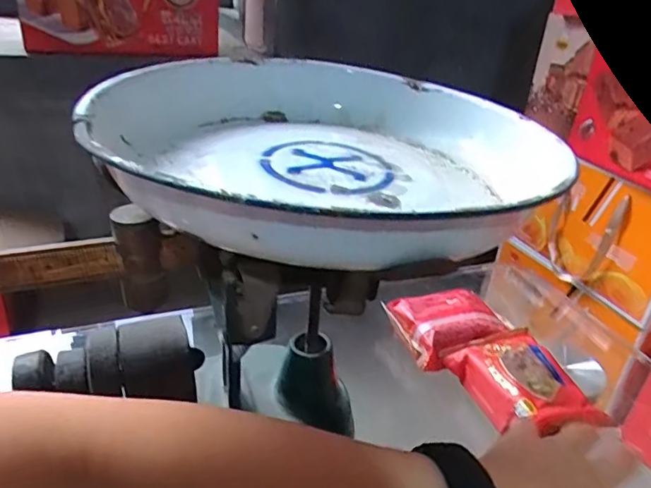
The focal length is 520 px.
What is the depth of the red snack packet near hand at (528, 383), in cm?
45.8
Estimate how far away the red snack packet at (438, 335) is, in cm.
53.0
